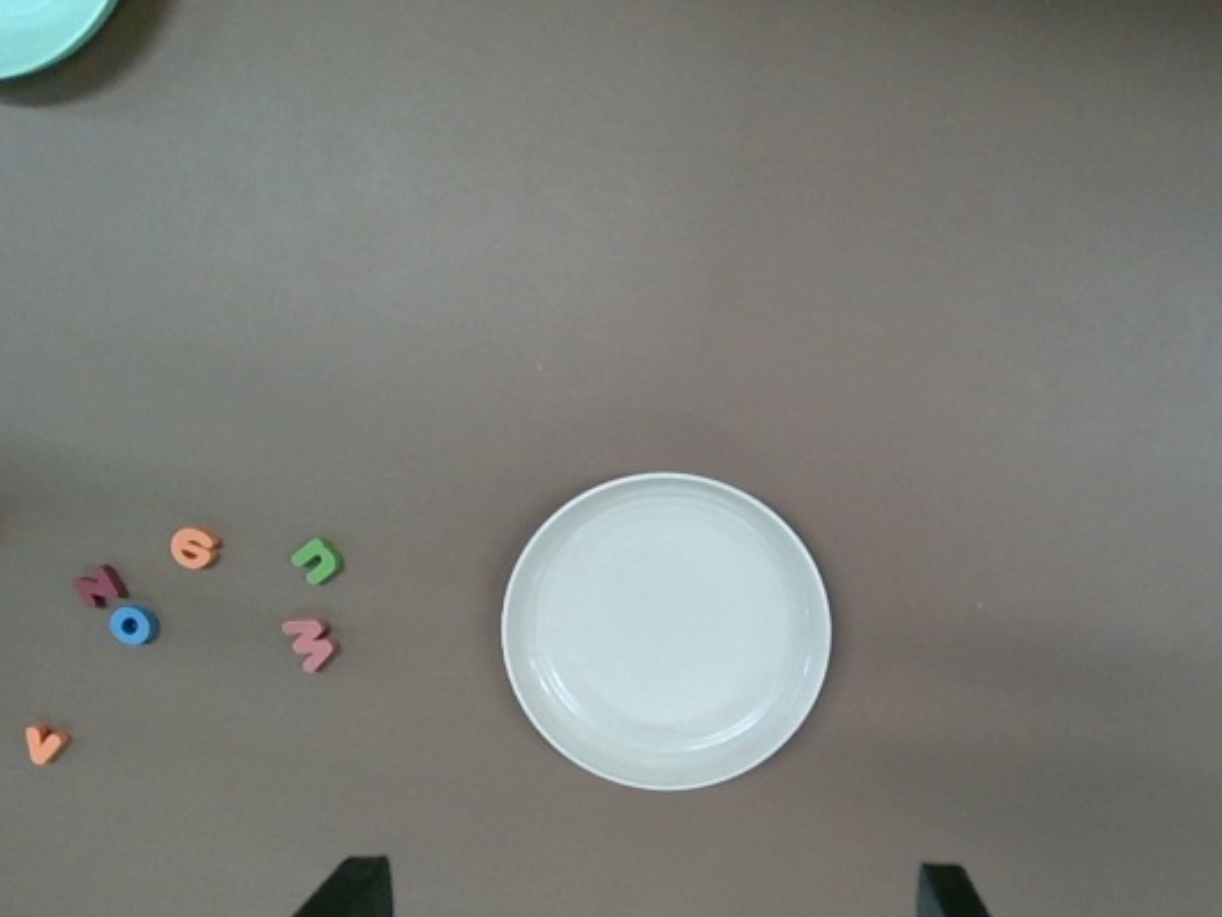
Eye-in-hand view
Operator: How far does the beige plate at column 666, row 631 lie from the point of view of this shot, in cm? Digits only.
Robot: 56.3
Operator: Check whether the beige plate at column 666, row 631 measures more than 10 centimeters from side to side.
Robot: Yes
